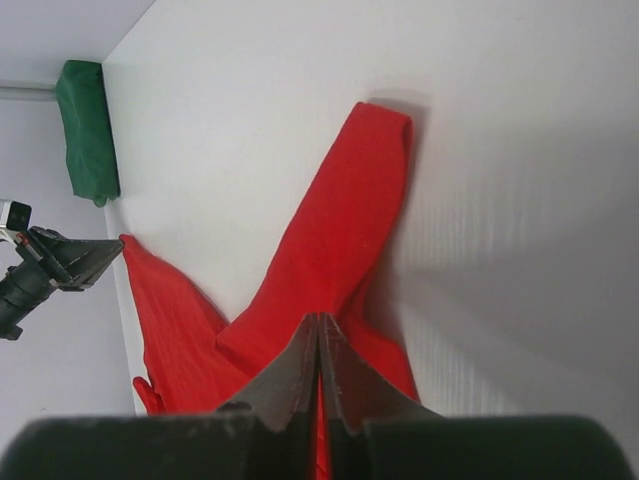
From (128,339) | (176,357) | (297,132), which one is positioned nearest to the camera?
(297,132)

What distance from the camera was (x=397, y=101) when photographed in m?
0.139

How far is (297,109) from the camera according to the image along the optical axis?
0.189m

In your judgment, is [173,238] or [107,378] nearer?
[173,238]

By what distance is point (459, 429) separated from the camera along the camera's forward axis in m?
0.038

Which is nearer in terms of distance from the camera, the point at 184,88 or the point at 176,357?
the point at 184,88

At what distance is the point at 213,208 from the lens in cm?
29.6

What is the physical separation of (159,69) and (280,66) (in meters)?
0.200

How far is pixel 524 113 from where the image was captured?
4.16 inches

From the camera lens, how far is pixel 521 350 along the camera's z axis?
116 millimetres

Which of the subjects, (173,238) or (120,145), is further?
(120,145)

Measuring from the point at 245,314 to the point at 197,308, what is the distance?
11.7 cm

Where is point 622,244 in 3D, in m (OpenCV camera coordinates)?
(0.072, 0.000, 0.092)

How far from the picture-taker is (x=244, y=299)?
0.276 meters

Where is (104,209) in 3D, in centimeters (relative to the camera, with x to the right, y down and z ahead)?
(-39.5, -6.5, 70.6)

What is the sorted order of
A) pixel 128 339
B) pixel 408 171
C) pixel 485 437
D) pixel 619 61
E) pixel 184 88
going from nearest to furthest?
pixel 485 437
pixel 619 61
pixel 408 171
pixel 184 88
pixel 128 339

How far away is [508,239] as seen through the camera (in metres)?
0.115

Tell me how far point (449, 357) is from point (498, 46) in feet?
0.330

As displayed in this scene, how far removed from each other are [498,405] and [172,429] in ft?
0.388

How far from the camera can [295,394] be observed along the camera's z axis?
0.075 metres

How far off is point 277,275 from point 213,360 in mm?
170

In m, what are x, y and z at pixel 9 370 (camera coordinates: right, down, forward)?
(-0.537, 0.216, 0.666)

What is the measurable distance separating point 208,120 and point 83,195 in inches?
17.48
